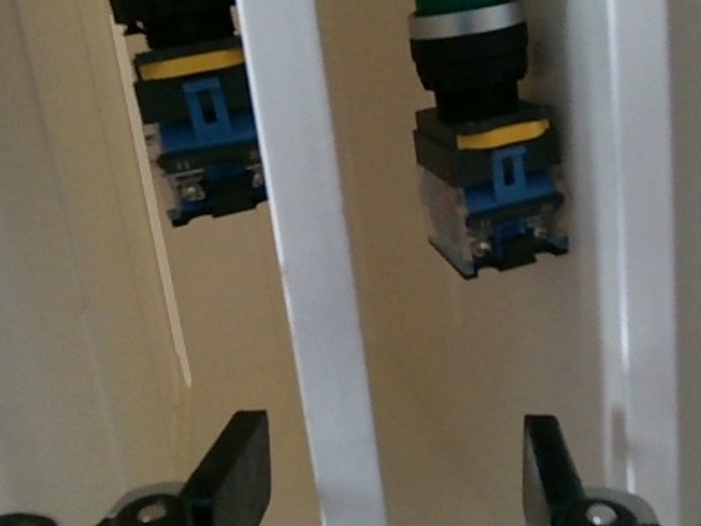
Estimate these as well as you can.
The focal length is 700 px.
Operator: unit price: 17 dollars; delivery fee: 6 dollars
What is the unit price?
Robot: 17 dollars
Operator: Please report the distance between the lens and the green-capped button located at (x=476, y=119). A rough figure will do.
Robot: approx. 6 inches
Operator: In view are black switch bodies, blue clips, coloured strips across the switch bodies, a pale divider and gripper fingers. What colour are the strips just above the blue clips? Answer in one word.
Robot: Yellow
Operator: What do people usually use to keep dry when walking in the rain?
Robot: An umbrella
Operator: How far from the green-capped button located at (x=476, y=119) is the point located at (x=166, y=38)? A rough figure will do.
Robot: approx. 3 inches
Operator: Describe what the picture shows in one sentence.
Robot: Black switch assemblies with blue and yellow parts lie in a cream-coloured container on either side of a pale divider, with black gripper fingertips at the bottom edge.
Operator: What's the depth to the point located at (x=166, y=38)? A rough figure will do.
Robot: approx. 6 inches
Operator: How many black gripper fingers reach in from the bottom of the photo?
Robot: Two
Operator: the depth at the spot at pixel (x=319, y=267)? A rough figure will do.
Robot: approx. 5 inches
